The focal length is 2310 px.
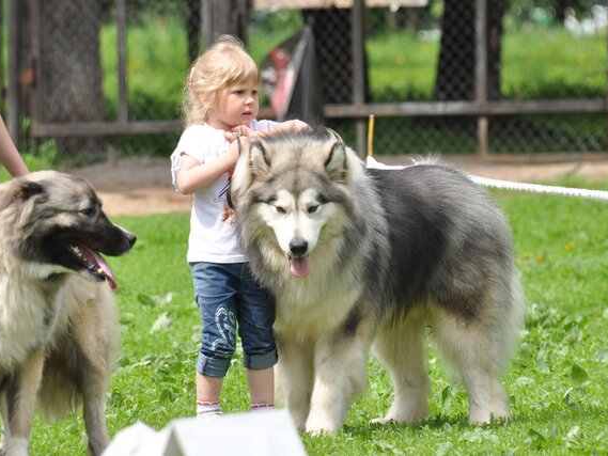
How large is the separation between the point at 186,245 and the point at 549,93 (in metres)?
15.4

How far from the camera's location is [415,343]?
40.9 feet

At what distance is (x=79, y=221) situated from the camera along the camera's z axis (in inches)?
382

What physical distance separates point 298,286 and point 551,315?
18.9 ft

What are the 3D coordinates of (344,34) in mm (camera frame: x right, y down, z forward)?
(577, -2748, 32853)

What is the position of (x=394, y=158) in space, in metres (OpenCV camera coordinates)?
(1.21, -0.93, 30.89)

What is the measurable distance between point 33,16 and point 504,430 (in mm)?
18377

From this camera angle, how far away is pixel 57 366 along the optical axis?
10766 mm

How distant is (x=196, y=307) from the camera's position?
17291 millimetres

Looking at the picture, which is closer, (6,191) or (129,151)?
(6,191)

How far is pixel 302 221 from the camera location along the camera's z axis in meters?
10.2

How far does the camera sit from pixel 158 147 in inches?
1274

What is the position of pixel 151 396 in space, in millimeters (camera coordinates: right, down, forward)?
(-860, 950, 13011)

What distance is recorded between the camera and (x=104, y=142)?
3159 centimetres

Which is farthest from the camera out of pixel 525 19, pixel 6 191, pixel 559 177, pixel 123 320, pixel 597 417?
pixel 525 19

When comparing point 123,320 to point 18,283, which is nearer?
point 18,283

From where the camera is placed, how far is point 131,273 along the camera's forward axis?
1948 cm

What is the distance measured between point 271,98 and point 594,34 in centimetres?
1378

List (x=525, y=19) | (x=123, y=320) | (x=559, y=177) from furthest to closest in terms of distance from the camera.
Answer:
(x=525, y=19) → (x=559, y=177) → (x=123, y=320)

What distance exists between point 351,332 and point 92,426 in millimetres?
1325

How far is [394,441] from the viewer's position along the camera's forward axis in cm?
1058

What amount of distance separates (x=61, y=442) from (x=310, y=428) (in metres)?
1.38

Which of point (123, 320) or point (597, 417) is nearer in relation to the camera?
point (597, 417)
